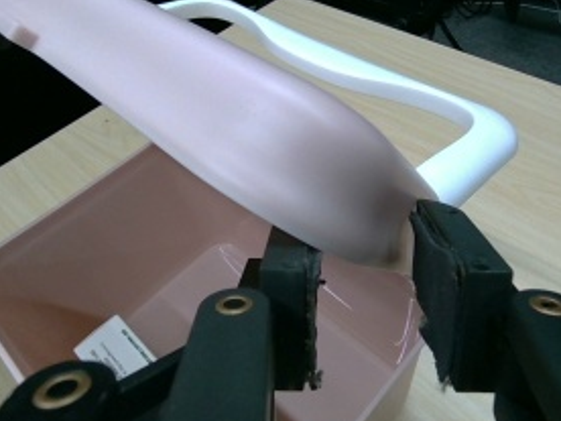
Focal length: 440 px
point <37, 267> distance from lens:
28.9 cm
point <188, 218> distance from viewpoint:
36.0 cm
camera depth of point <55, 147>:
52.7 cm
camera depth of point <110, 161>:
49.8 cm
depth of point <293, 161>:
8.0 cm
distance camera to point <27, 322>:
28.3 cm
point <218, 273> range from camera:
38.4 cm
